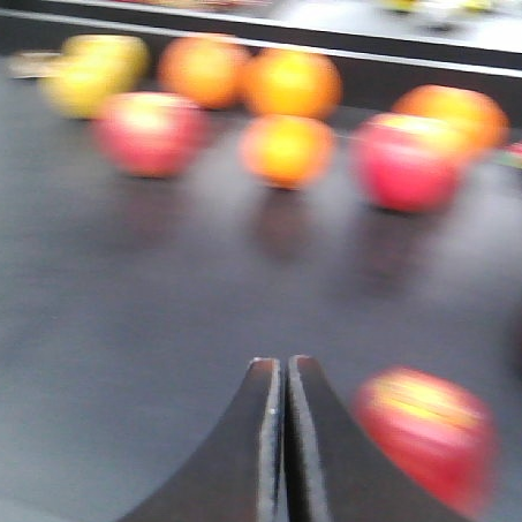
gripper aperture needed for the red apple at pixel (x=149, y=133)?
3.5 inches
How long is the red apple at pixel (x=149, y=133) physically?
5.4 inches
How far from the red apple at pixel (x=149, y=133) is the maroon apple at pixel (x=408, y=173)?
10.6 inches
